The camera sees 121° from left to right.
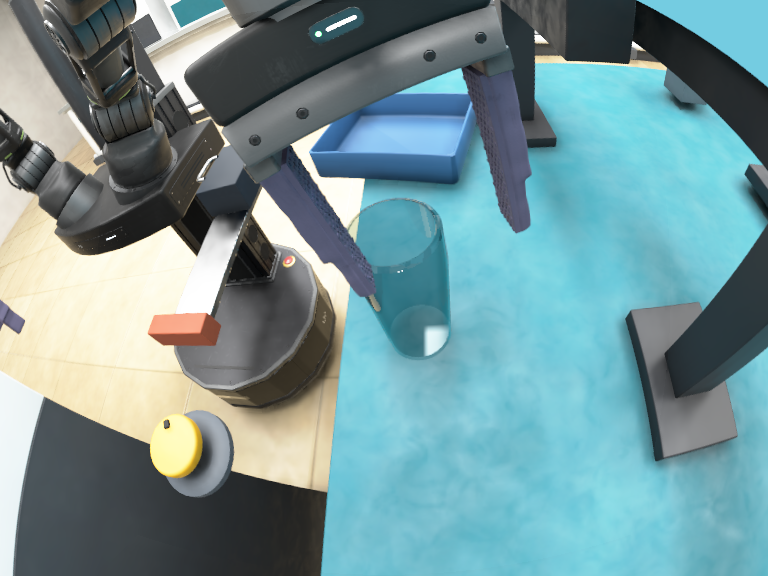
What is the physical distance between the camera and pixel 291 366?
1.070m

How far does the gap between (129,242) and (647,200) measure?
93.8cm

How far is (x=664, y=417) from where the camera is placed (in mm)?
257

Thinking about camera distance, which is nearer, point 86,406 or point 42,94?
point 86,406

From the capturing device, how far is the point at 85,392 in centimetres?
144.2

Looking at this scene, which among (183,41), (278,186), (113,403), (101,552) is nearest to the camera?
(278,186)

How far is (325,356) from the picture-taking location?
1.208m

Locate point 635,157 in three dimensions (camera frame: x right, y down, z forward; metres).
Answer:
(0.415, -0.216, 0.477)

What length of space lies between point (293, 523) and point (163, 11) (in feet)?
13.041

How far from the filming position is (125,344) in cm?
156.0

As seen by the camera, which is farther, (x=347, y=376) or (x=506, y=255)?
(x=506, y=255)

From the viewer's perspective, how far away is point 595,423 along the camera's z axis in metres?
0.293

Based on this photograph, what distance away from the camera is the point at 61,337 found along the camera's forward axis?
1747mm

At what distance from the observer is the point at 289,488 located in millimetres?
708

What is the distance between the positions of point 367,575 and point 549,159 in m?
0.592

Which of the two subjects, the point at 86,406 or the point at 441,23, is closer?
the point at 441,23

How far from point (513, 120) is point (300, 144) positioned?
2.304m

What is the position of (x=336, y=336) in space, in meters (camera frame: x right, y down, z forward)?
(-0.175, 0.179, 1.331)

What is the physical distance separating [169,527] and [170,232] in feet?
6.773

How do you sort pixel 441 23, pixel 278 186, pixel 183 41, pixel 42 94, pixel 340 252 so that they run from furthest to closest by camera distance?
pixel 42 94 → pixel 183 41 → pixel 340 252 → pixel 278 186 → pixel 441 23

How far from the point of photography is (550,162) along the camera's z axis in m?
0.504

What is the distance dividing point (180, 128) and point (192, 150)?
18.4 centimetres

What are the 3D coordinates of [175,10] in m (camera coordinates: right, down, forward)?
(-1.812, -2.412, 2.155)
